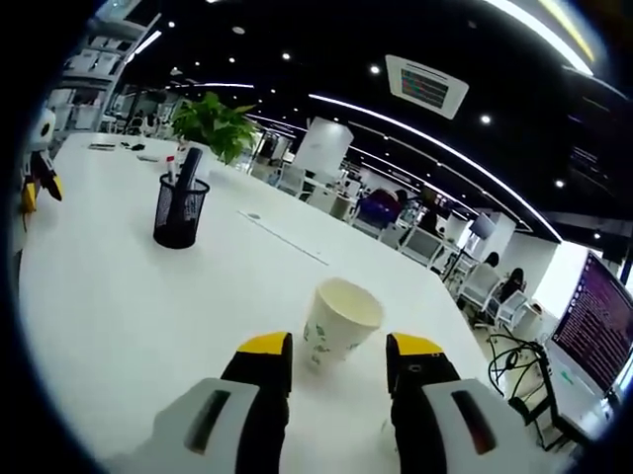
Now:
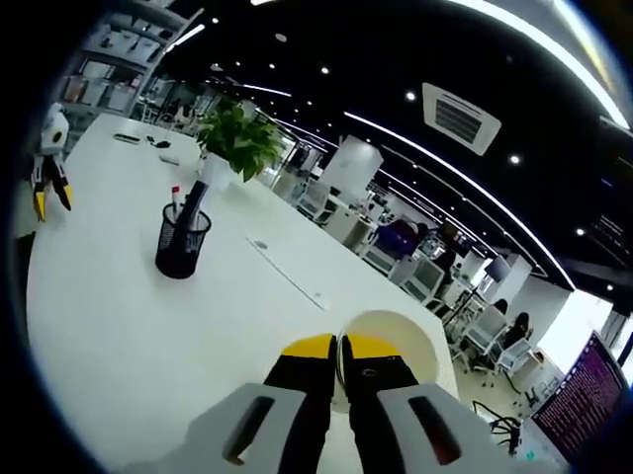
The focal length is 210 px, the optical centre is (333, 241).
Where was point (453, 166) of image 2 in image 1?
[424, 133]
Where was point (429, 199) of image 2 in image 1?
[404, 170]
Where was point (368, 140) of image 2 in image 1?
[336, 119]
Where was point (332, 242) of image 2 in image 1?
[320, 213]
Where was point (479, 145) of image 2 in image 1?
[448, 109]
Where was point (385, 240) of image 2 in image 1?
[367, 211]
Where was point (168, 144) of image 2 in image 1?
[143, 146]
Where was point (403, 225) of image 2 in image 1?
[382, 194]
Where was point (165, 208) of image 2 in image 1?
[161, 178]
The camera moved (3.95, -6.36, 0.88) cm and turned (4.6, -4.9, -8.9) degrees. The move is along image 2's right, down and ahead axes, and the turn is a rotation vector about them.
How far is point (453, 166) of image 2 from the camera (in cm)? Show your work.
Match in image 1: (424, 133)
Lens distortion: too large to triangulate
Depth by eye ≈ 337.0 cm
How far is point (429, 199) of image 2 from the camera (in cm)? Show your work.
Match in image 1: (404, 170)
Lens distortion: too large to triangulate
Depth by eye ≈ 530.3 cm
